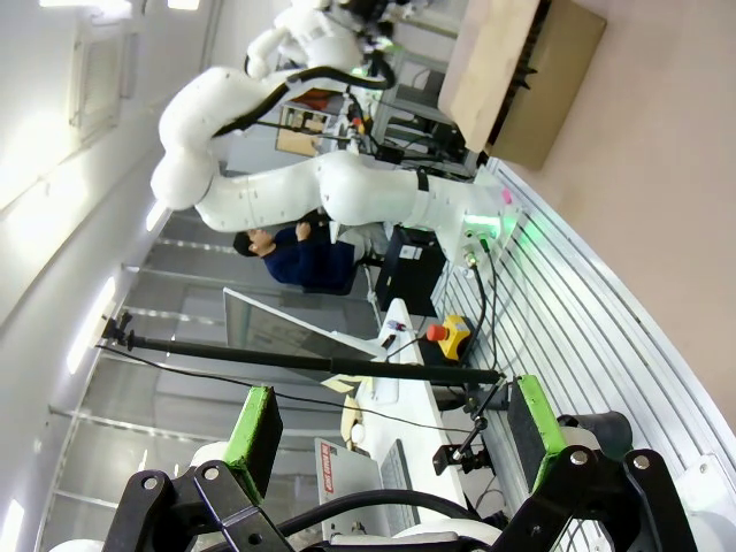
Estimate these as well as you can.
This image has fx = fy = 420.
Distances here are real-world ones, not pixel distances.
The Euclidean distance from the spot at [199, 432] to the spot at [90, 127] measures 2.25 m.
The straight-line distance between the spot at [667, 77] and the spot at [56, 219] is 2.82 m.
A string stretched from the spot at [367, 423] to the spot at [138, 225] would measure 3.49 m.
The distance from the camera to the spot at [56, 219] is 2.05 m.
